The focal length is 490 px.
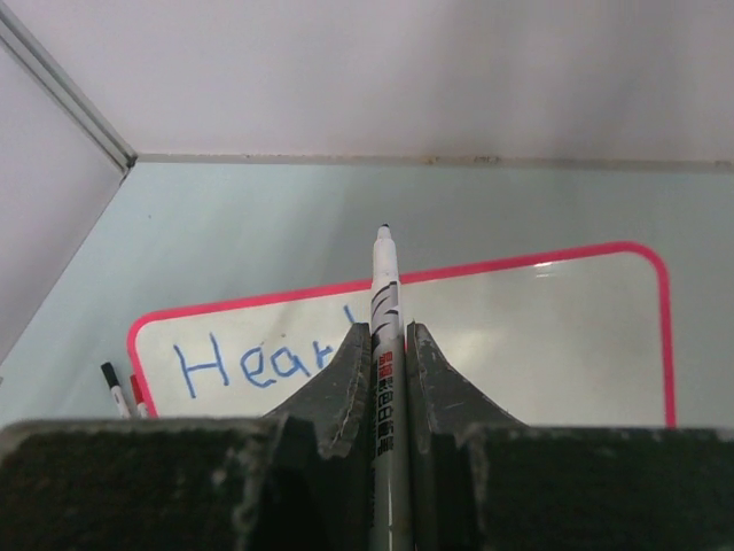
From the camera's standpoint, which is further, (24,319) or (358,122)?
(24,319)

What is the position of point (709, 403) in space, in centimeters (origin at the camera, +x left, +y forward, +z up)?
(-30.6, 42.0, -11.4)

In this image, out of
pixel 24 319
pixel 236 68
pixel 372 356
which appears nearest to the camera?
pixel 372 356

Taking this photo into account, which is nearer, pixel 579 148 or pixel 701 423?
pixel 701 423

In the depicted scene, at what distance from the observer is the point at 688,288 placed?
482 millimetres

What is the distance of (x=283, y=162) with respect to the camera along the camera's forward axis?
760 mm

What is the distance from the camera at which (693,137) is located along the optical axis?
0.54m

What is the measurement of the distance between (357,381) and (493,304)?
217 mm

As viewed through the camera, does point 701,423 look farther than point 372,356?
Yes

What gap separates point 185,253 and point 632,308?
0.59 meters

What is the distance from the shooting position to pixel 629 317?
28.4 cm

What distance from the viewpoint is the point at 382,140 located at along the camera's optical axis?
0.68 metres

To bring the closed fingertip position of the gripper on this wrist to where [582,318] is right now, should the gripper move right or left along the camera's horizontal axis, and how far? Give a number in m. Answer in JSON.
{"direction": "right", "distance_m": 0.122}

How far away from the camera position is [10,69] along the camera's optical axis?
28.49 inches

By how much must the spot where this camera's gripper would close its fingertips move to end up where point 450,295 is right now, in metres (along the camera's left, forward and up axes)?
(-0.044, 0.153, 0.005)

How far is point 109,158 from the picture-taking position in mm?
885

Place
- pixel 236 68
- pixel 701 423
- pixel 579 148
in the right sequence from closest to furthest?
pixel 701 423
pixel 579 148
pixel 236 68

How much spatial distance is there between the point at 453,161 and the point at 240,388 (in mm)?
449

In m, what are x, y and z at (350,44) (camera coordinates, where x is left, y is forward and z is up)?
(0.019, 0.568, 0.266)

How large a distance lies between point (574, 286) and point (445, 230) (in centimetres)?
32.7

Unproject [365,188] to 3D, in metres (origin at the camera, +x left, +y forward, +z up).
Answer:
(0.002, 0.683, 0.119)

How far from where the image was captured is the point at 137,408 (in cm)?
57.5

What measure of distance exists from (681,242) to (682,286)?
5.6cm

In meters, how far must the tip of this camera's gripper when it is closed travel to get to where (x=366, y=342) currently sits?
0.03

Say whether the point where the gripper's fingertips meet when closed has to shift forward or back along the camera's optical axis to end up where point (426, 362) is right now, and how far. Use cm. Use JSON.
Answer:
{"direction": "back", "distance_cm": 4.3}

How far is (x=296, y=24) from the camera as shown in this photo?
565 mm

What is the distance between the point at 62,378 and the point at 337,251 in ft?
1.25
